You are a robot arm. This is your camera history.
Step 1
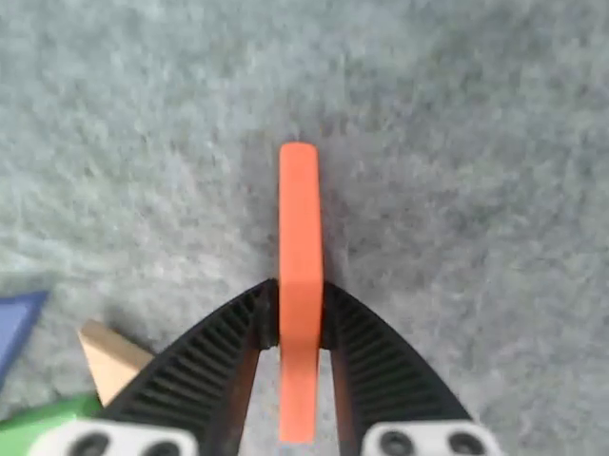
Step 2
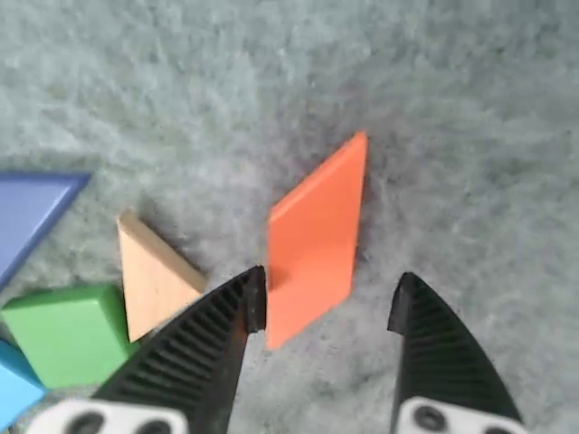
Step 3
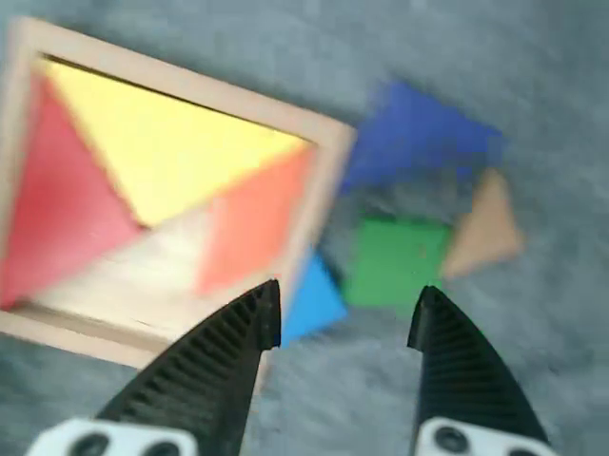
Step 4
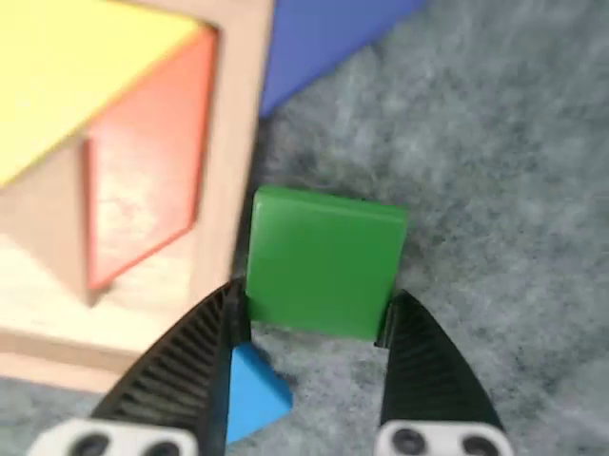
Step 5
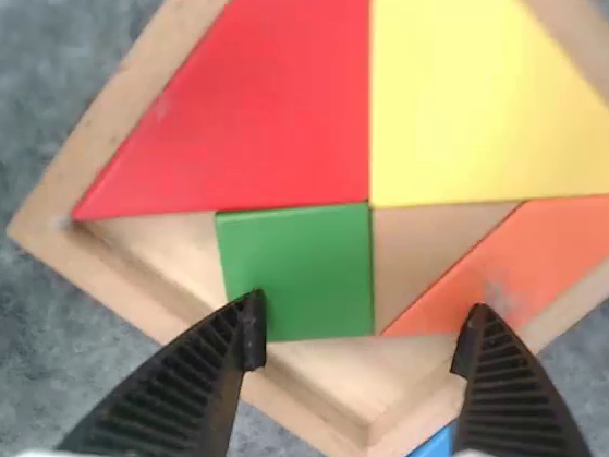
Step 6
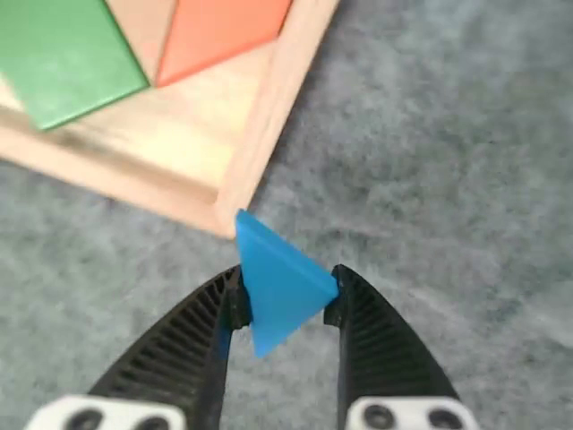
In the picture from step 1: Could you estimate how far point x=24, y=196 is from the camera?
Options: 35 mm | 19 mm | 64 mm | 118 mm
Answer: 118 mm
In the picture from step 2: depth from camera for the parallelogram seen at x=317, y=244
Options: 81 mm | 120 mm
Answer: 120 mm
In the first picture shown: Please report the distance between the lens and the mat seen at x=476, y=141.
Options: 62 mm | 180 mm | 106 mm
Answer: 106 mm
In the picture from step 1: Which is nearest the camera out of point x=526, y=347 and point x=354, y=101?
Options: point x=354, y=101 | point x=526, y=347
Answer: point x=354, y=101
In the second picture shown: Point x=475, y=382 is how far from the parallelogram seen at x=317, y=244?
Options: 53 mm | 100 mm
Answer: 53 mm
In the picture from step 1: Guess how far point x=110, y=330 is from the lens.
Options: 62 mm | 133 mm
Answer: 133 mm
